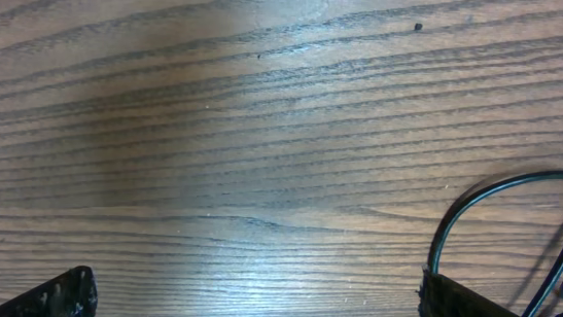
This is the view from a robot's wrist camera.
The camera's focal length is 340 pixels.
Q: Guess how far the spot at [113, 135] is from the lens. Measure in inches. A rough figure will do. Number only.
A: 6
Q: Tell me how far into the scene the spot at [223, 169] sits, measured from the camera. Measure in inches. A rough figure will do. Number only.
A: 7
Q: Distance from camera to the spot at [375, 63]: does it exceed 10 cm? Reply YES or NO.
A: YES.
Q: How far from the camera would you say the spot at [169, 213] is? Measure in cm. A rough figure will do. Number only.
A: 18
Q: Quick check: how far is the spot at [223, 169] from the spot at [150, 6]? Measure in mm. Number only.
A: 83
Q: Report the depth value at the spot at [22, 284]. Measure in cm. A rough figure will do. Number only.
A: 18
